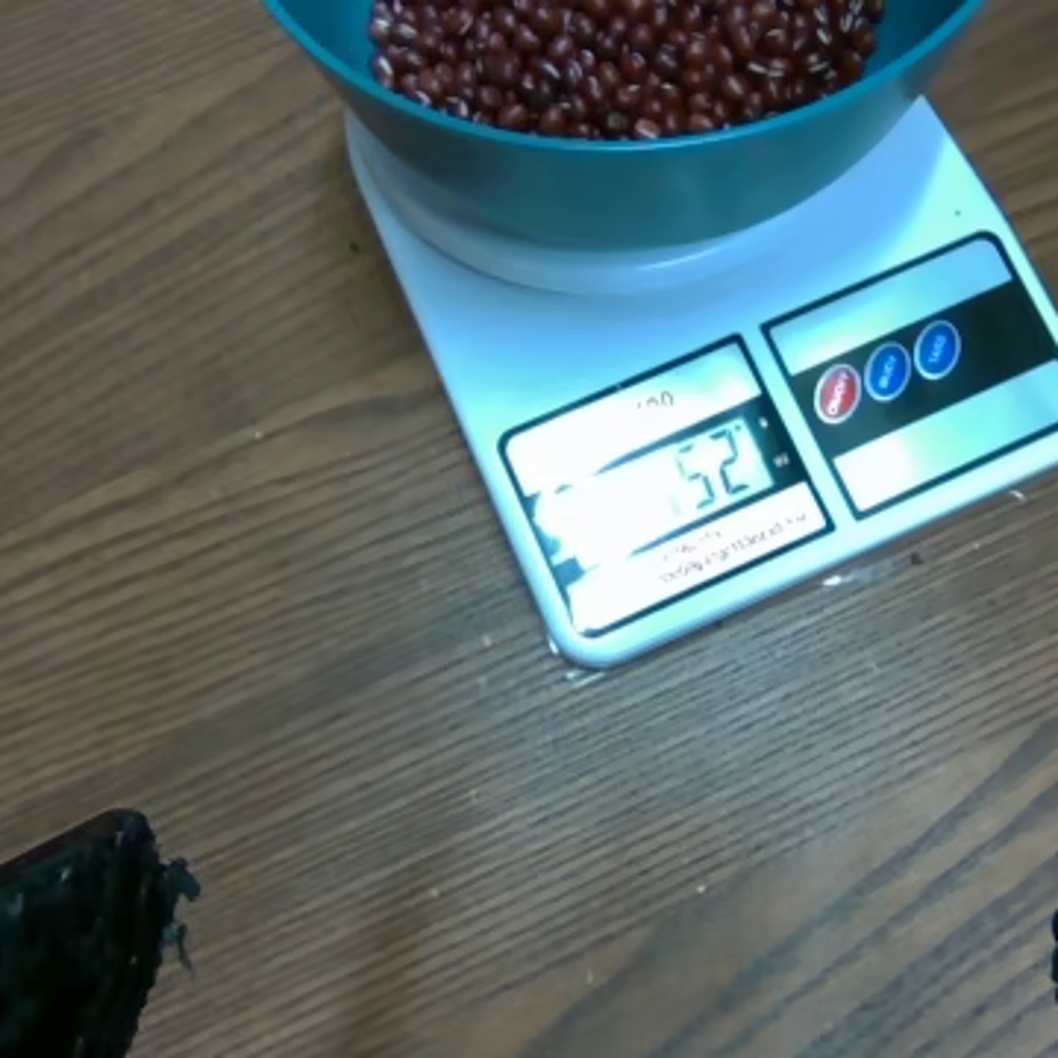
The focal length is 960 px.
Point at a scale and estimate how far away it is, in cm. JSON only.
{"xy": [745, 398], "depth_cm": 24.0}
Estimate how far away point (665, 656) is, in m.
0.242
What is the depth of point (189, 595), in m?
0.249
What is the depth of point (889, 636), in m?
0.242
